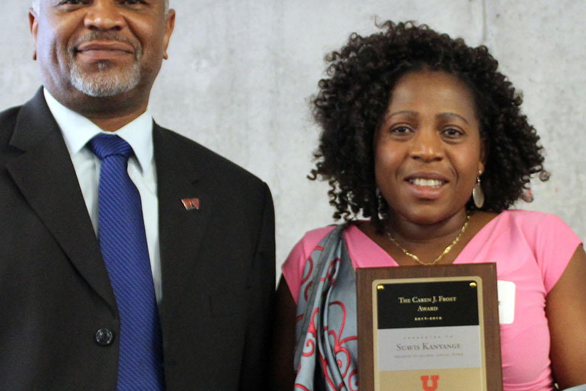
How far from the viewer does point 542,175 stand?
246cm

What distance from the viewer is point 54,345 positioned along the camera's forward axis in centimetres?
190

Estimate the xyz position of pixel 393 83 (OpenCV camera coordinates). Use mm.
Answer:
(247, -273, 2299)

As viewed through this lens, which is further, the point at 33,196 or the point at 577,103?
the point at 577,103

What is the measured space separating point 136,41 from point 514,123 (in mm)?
950

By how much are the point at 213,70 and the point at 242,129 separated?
290mm

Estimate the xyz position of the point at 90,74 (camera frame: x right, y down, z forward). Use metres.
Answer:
(-0.44, -0.26, 2.14)

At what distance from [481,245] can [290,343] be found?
51cm

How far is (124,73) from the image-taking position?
216cm

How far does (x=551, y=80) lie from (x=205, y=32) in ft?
4.97

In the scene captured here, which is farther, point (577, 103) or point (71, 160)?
point (577, 103)

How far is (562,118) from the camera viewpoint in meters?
3.83

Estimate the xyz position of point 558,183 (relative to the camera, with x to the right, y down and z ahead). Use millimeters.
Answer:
(1102, -51, 3820)

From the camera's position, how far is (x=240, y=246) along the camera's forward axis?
7.25 feet

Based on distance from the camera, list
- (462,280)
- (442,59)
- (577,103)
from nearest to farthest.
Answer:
(462,280) → (442,59) → (577,103)

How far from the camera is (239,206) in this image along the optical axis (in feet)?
7.45

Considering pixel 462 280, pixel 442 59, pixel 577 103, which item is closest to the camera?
pixel 462 280

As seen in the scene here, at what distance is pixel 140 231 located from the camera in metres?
2.08

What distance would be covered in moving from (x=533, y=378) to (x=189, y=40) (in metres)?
2.65

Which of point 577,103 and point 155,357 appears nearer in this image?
point 155,357

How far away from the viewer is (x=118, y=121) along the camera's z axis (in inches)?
87.9

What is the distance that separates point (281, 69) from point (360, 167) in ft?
5.98

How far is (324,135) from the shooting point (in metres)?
2.50
